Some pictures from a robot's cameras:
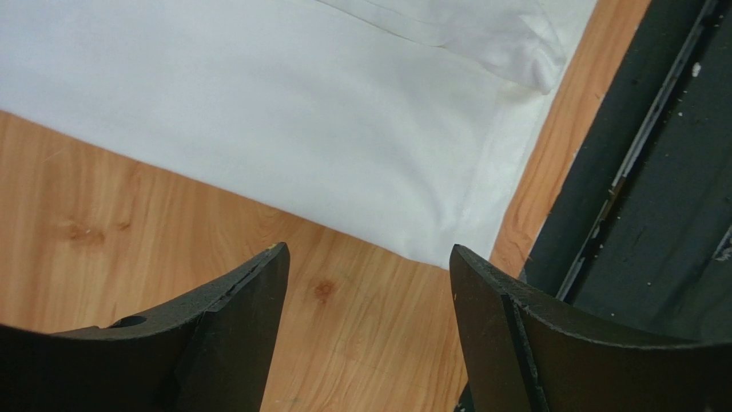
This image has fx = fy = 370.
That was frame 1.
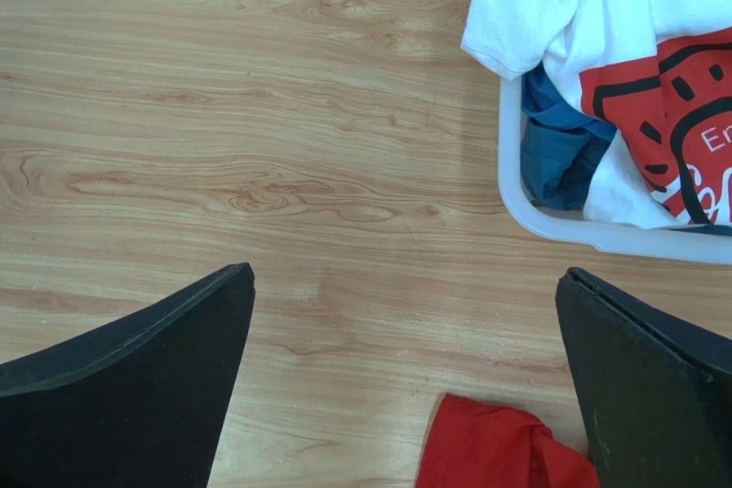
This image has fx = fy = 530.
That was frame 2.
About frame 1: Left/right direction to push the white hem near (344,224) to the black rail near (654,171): right.
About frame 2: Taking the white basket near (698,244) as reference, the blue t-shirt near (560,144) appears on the left side in the photo.
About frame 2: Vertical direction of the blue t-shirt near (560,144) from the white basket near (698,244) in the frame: up
